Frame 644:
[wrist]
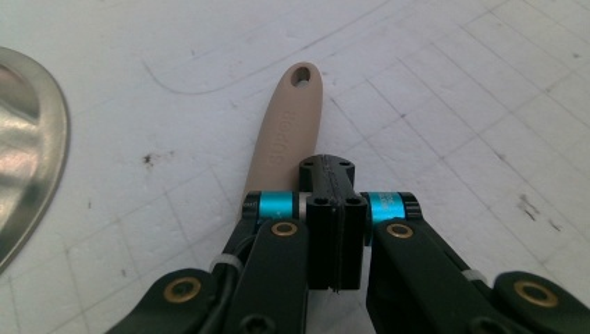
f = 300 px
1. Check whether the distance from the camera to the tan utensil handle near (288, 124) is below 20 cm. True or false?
True
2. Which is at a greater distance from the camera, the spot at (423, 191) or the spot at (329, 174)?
The spot at (423, 191)
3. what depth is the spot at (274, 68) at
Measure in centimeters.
14.0 cm
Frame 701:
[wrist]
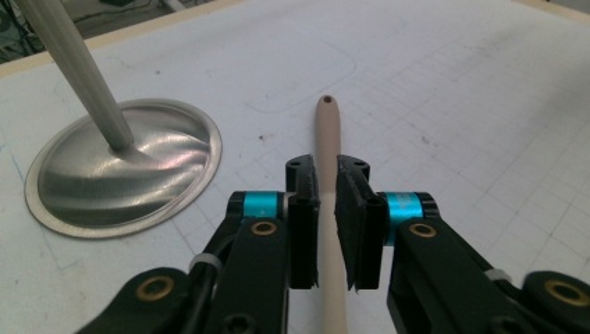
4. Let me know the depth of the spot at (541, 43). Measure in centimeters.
39.0 cm
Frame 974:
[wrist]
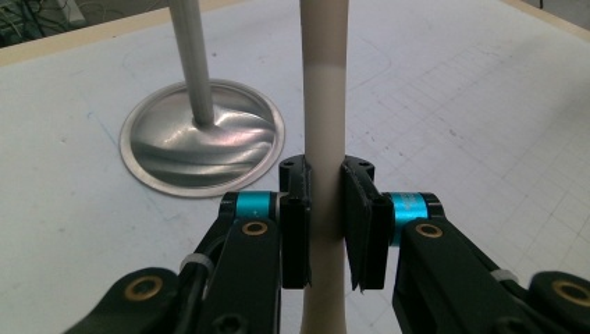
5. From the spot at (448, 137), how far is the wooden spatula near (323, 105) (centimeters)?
27.2 cm
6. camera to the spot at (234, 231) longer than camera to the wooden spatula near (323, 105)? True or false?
False
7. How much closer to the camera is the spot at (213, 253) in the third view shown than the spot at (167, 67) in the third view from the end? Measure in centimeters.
7.6 cm
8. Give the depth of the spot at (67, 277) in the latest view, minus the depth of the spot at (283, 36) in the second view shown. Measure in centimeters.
-18.5 cm
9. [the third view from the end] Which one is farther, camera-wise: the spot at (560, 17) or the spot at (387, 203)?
The spot at (560, 17)
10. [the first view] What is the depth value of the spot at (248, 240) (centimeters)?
7.1 cm
